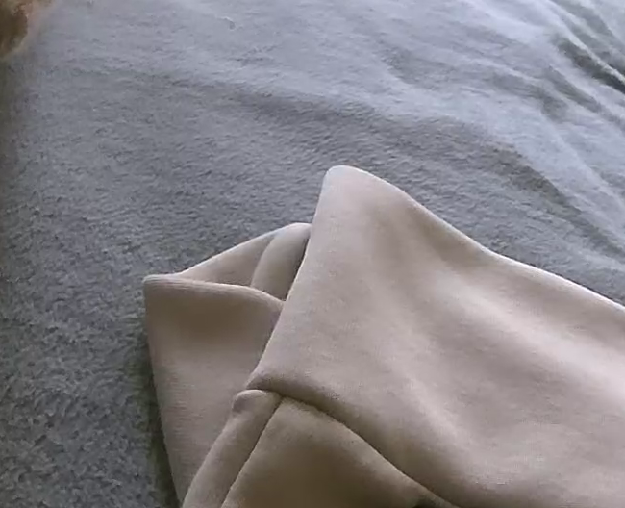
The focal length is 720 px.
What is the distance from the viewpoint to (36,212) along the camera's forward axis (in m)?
0.205

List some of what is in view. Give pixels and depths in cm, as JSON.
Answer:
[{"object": "beige sweatshirt", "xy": [547, 386], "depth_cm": 17.6}, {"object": "grey-blue bed cover", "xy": [451, 18], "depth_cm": 41.0}]

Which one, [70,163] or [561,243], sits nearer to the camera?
[70,163]

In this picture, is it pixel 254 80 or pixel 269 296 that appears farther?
pixel 254 80

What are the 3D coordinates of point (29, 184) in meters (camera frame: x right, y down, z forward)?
(-0.089, -0.024, 0.212)

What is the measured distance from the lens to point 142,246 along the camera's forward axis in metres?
0.207

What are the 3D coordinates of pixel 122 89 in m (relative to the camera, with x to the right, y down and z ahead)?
(-0.073, -0.063, 0.262)

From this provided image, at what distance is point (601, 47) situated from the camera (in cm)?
48.2

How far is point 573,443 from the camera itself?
0.164m

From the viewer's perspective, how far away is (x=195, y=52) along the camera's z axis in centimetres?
29.6

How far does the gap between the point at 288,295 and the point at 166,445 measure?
0.146 ft

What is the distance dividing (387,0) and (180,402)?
1.011ft

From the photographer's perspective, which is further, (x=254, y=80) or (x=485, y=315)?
(x=254, y=80)

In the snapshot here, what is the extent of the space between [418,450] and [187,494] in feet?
0.160

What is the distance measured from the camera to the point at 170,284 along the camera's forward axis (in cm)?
17.8

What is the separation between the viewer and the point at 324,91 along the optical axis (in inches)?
11.61

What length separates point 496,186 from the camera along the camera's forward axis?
28.2cm

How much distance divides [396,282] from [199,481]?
74 mm
